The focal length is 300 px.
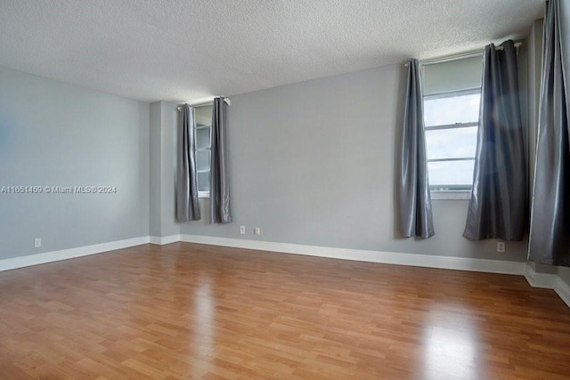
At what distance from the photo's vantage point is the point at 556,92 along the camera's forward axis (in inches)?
91.2

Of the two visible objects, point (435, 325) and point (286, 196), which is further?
point (286, 196)

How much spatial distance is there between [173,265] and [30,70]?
3168 millimetres

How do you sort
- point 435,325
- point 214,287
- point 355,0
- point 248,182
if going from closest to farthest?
point 435,325 < point 355,0 < point 214,287 < point 248,182

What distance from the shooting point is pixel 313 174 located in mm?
4441

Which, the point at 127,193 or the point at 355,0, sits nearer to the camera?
the point at 355,0

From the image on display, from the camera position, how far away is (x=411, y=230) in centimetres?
365

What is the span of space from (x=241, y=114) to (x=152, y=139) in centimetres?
186

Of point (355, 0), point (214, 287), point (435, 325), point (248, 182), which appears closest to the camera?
point (435, 325)

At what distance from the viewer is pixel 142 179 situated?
18.2ft

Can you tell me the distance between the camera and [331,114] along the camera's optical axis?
4285mm

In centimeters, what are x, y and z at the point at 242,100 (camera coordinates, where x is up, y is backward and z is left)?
(155, -509, 73)

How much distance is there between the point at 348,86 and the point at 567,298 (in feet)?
10.7

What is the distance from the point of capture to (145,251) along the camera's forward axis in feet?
16.0

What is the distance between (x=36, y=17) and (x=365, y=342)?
384cm

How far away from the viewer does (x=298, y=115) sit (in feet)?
14.9

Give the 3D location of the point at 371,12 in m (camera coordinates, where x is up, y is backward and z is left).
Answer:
(1.62, -2.71, -0.79)

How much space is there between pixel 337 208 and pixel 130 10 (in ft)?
10.7

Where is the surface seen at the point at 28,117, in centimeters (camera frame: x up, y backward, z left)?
(97, -398, 344)

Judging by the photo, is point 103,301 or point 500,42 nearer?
point 103,301

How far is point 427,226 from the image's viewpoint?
11.8ft

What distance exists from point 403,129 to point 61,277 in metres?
4.46

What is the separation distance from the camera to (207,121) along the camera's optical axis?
578cm
